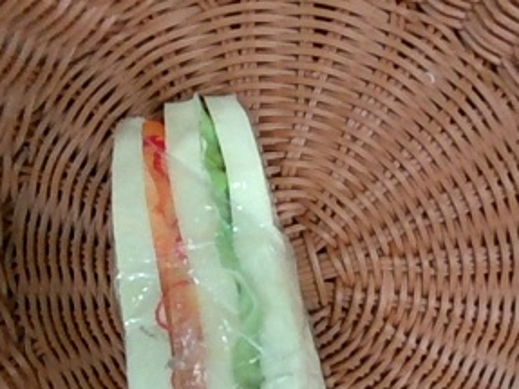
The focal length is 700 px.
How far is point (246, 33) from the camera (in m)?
0.251
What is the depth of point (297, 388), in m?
0.183
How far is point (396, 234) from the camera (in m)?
0.262
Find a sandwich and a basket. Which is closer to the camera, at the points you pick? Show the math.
Sandwich: pixel (216, 341), depth ~ 18.7 cm
Basket: pixel (494, 252), depth ~ 26.1 cm
Depths: 18.7 < 26.1
Closer: sandwich
